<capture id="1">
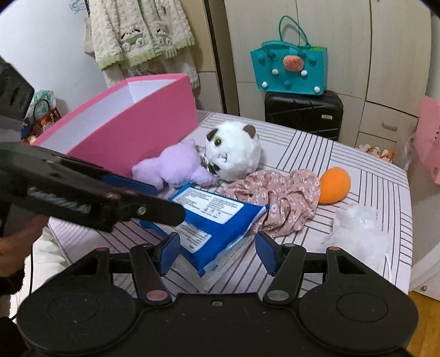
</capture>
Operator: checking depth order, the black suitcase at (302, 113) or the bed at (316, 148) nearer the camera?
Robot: the bed
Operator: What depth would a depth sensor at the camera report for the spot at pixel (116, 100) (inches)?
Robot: 16.1 in
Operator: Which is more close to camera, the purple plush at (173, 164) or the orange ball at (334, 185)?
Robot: the orange ball
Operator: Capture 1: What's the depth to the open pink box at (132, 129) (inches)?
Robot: 10.5 in
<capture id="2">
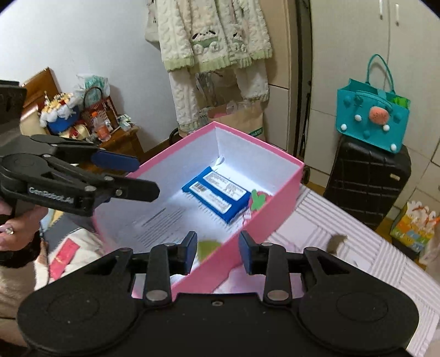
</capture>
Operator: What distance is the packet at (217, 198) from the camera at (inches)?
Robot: 14.9 in
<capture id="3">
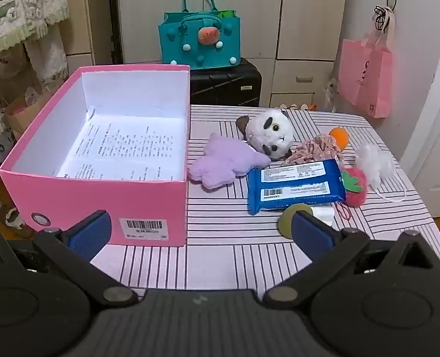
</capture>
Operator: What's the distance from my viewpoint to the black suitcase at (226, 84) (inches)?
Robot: 40.2 in
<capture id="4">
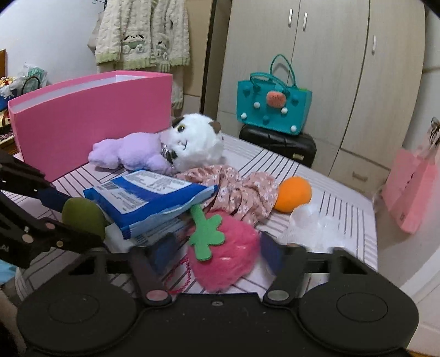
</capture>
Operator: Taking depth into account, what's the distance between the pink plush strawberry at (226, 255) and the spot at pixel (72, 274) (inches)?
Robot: 3.8 in
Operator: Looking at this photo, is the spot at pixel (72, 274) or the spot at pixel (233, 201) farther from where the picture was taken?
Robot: the spot at pixel (233, 201)
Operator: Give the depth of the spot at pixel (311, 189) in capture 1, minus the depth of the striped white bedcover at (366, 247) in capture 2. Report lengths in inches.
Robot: -2.9 in
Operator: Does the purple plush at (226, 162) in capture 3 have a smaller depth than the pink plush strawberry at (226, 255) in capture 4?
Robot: nope
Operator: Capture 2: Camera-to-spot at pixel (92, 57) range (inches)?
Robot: 35.0 in
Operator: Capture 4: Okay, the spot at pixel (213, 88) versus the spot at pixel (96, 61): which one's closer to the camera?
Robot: the spot at pixel (96, 61)
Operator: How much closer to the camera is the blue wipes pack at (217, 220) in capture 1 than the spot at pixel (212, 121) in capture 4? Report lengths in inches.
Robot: 2.3 in
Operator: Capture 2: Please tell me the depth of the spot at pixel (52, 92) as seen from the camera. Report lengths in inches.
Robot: 31.5 in
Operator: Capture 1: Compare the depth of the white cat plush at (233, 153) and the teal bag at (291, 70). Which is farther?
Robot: the teal bag
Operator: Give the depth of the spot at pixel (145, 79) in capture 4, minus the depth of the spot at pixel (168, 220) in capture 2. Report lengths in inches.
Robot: -3.8 in
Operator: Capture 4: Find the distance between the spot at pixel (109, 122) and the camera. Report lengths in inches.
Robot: 10.6 in
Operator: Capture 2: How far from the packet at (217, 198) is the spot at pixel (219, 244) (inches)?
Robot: 4.0 in
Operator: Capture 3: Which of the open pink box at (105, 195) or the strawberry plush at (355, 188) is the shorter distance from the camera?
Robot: the open pink box
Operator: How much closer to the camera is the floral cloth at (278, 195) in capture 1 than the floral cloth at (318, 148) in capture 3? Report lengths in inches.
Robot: 9.2 in
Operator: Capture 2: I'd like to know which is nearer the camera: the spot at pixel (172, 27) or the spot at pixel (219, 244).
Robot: the spot at pixel (219, 244)
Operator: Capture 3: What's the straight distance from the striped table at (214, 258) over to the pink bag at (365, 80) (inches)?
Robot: 39.1 in
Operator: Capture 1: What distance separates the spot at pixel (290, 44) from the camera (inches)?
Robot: 21.7 in
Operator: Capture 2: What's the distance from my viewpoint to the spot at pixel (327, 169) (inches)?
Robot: 41.7 in
